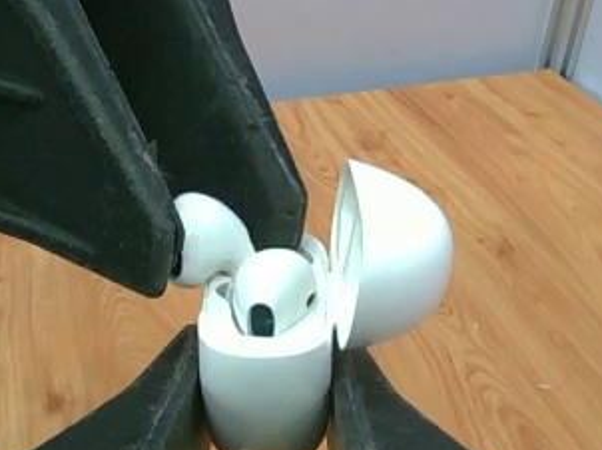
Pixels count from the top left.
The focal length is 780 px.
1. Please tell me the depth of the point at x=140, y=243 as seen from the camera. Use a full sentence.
The camera is separated from the point at x=140, y=243 by 117 mm.
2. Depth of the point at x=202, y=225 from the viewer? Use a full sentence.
Looking through the camera, the point at x=202, y=225 is about 121 mm away.
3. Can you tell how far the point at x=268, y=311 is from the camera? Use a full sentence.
The z-distance from the camera to the point at x=268, y=311 is 114 mm.
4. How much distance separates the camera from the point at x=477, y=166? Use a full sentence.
The point at x=477, y=166 sits 714 mm from the camera.
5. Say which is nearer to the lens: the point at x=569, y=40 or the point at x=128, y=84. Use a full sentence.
Between the point at x=128, y=84 and the point at x=569, y=40, the nearer to the camera turns out to be the point at x=128, y=84.
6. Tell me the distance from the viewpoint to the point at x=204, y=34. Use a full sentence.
The range from the camera to the point at x=204, y=34 is 146 mm.
